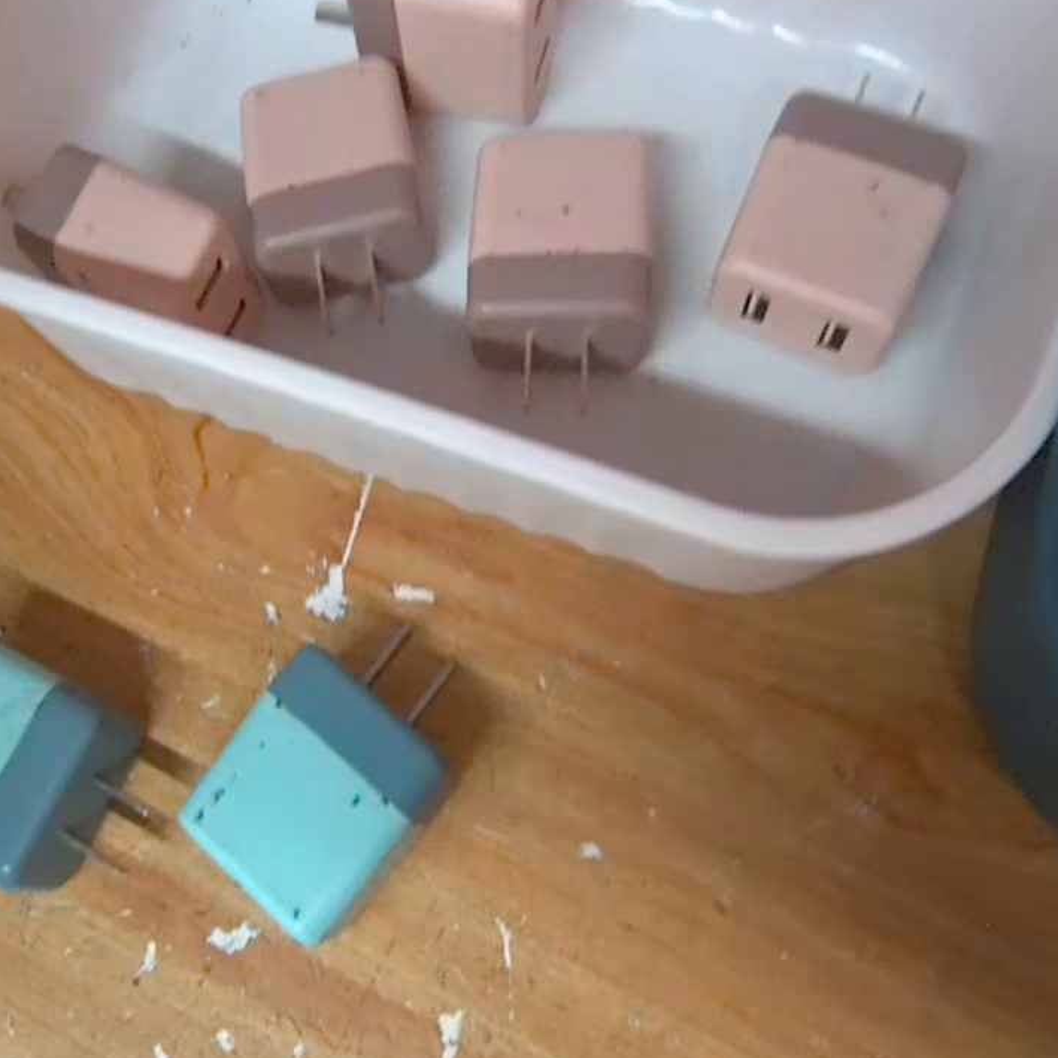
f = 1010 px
how wide the dusty pink plug at (842, 217) is, in inches? 1.6
